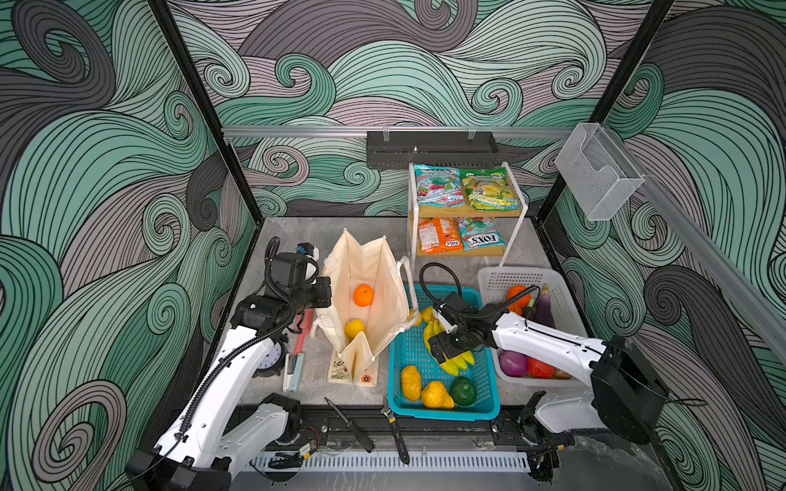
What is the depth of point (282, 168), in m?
1.10
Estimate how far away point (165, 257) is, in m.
0.76
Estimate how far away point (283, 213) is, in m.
1.26
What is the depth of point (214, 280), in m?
0.98
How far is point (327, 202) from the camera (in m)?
1.23
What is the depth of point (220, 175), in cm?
100.4
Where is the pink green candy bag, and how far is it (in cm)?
(441, 186), 79.6 cm
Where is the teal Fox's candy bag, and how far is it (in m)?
(471, 228), 0.947 m
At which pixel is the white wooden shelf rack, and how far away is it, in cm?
(452, 212), 78.9 cm
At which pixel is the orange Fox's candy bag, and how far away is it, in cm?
(437, 235), 93.5 cm
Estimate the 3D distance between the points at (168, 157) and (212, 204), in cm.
21.6
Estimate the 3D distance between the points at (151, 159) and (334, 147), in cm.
51.4
